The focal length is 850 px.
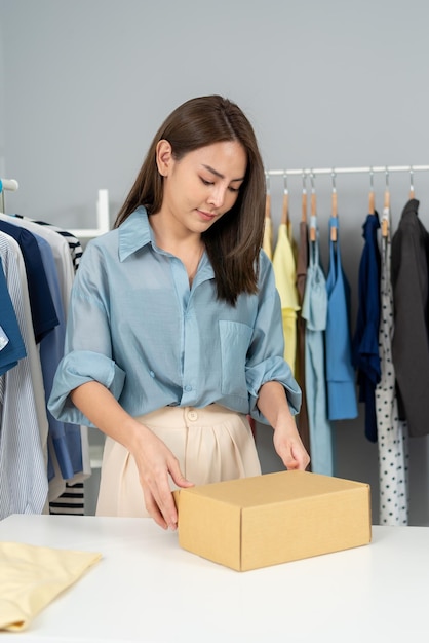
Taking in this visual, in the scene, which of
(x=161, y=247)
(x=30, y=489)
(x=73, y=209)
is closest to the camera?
(x=161, y=247)

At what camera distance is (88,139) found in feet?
11.1

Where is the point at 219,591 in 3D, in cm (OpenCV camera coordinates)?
(1, 33, 103)

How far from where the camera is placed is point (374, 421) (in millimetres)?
2879

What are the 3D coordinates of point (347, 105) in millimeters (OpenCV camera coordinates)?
(502, -816, 3207)

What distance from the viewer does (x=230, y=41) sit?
327 centimetres

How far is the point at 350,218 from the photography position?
3209 millimetres

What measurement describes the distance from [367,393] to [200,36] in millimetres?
1527

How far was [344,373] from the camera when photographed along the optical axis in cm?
285

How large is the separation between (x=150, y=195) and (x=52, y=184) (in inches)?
72.6

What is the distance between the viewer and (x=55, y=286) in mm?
2402

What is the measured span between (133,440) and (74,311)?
1.04 ft

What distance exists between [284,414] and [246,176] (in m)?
0.46

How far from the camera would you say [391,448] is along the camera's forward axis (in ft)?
9.35

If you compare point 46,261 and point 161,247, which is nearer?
point 161,247

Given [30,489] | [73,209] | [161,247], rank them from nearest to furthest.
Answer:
1. [161,247]
2. [30,489]
3. [73,209]

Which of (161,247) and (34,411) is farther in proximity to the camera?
(34,411)

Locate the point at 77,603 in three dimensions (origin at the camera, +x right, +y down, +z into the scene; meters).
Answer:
(-0.16, 0.33, 1.00)

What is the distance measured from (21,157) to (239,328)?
2.06 m

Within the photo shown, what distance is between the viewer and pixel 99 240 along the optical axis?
1.57 meters

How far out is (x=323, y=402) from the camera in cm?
287

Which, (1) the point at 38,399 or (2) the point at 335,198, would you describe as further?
(2) the point at 335,198

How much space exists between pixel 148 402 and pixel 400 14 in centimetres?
225
